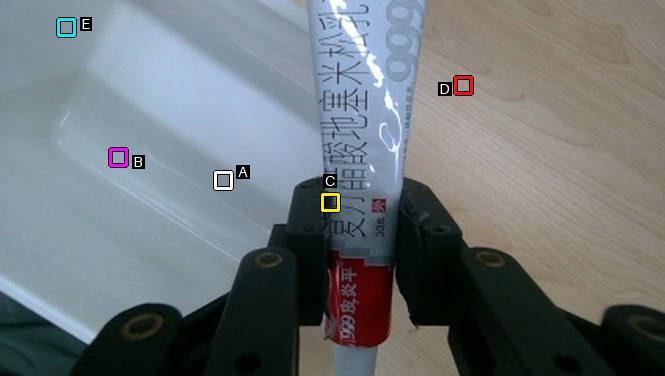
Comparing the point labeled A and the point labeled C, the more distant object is the point labeled A.
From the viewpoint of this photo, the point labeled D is 25.8 centimeters away.
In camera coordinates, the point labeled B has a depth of 27.5 centimeters.
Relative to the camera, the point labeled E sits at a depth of 25.1 centimeters.
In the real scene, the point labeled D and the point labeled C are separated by 20.9 centimeters, point to point.
